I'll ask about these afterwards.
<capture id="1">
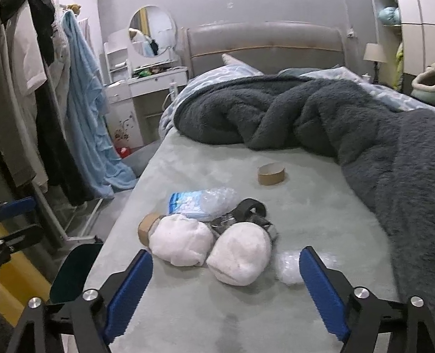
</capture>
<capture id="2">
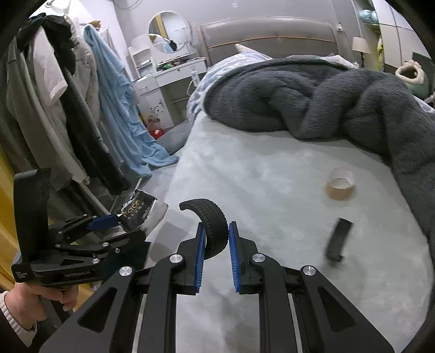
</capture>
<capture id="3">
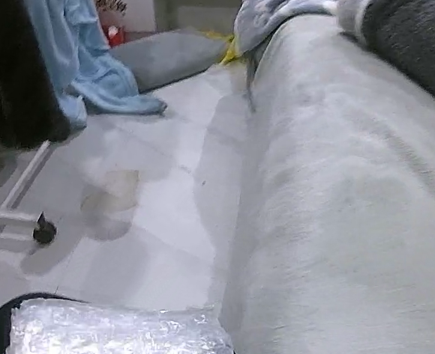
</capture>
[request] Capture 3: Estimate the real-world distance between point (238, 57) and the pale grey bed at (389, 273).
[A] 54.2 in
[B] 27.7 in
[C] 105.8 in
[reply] A
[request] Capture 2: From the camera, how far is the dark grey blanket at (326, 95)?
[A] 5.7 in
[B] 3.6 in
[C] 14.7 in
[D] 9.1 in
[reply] D
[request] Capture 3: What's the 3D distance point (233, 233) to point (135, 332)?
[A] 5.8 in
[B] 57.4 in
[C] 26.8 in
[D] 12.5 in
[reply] C
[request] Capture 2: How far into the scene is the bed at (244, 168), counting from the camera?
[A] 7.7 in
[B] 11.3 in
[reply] B
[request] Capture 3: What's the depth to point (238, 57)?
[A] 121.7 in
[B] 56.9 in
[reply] B
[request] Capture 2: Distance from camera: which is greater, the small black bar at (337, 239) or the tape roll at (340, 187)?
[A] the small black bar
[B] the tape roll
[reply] B
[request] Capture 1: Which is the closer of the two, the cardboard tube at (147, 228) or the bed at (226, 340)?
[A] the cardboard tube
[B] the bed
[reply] B
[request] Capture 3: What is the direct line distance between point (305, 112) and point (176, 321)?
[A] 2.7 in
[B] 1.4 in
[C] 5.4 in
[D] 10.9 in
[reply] D
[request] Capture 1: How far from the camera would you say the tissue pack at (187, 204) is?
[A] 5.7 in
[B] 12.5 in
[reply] B
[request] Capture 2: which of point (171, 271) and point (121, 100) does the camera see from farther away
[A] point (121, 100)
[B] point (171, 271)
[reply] A
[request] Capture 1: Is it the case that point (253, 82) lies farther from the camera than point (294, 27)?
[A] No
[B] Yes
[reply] A
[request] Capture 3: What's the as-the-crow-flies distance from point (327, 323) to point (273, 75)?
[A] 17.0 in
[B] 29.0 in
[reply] A
